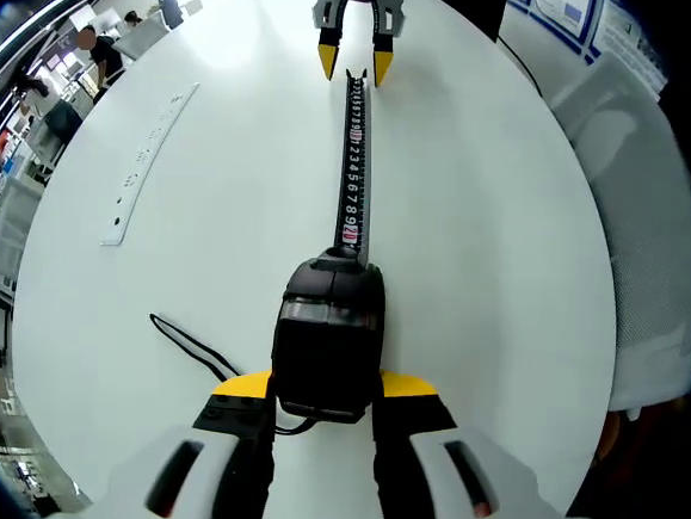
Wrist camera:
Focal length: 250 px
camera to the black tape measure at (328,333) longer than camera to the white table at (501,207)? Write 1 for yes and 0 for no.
0
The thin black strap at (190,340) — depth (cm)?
I'd say 16.4 cm.
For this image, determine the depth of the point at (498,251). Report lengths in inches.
Close to 7.1 in.
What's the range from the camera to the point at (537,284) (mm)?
It's 169 mm away.
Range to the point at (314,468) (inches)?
5.3 in from the camera.
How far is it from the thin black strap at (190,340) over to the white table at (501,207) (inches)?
Somewhere around 11.3 in.
